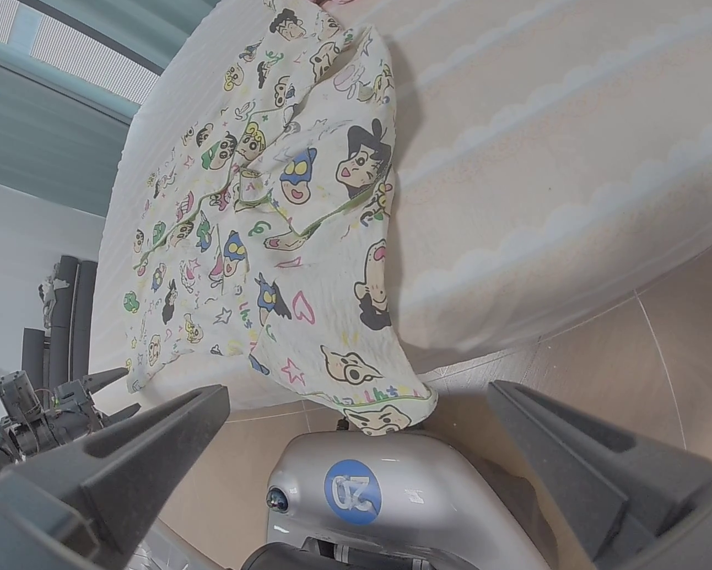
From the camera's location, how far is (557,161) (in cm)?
13.4

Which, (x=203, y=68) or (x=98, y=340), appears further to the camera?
(x=98, y=340)

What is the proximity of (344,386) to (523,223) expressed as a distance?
16.7cm

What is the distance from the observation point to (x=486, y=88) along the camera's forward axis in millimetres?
160

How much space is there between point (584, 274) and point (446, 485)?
0.32 m

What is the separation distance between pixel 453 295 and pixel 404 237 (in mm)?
50

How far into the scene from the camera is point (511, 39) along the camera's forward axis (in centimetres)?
14.9

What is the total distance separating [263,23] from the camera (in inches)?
15.50

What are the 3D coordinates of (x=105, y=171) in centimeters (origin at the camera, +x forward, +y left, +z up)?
(157.2, 187.7, 78.4)

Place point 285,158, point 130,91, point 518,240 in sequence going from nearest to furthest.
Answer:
point 518,240, point 285,158, point 130,91

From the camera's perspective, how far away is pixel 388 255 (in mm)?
192

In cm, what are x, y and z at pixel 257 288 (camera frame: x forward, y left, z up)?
(25.1, 8.9, -0.4)

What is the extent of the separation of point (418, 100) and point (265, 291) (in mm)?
202

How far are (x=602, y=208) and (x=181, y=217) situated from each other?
475 millimetres

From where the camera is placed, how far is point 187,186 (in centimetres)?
38.9

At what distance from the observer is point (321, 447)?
42.4 centimetres

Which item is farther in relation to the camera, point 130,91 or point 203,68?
point 130,91

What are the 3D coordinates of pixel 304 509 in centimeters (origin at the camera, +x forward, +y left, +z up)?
(39.5, 7.9, -36.1)

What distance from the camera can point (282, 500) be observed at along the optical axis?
0.41 meters

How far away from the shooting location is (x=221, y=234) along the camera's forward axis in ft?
0.99

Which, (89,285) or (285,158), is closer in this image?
(285,158)

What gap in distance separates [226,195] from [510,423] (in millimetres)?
345

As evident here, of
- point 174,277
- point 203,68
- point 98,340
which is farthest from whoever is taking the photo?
point 98,340
